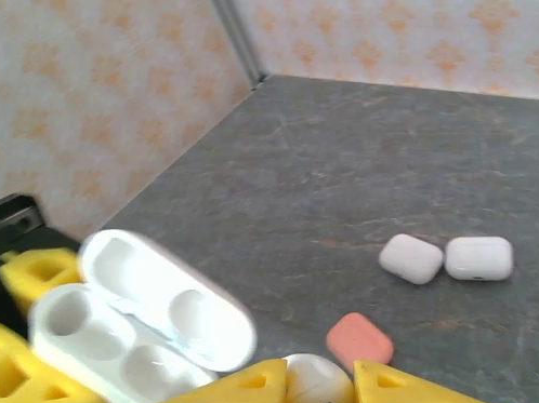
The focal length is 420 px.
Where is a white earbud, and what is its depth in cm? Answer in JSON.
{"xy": [319, 400], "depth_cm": 8.4}
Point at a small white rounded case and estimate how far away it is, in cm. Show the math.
Position in the image: (473, 257)
Opposite edges: (446, 258), (512, 258)
Span in the image = 512 - 446 = 66 px
Actual span ~ 5.8 cm
Distance from the camera = focal length * actual span / span in the image = 420 * 5.8 / 66 = 36.9 cm
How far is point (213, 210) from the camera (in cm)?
60.2
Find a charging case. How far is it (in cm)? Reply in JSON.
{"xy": [143, 333], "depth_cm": 12.9}
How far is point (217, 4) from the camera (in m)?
0.797
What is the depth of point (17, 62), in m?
0.598
